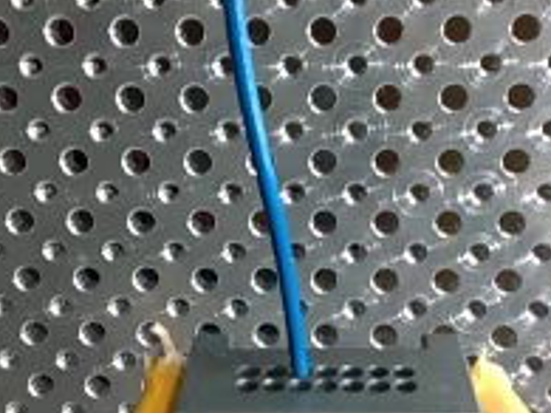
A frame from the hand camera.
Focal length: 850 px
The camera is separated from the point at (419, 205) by 27.2 centimeters.
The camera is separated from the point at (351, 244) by 27.8 centimeters.
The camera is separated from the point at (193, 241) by 28.2 centimeters.
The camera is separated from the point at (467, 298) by 27.8 centimeters.
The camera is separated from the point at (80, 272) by 29.0 centimeters.
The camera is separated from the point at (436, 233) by 27.3 centimeters.
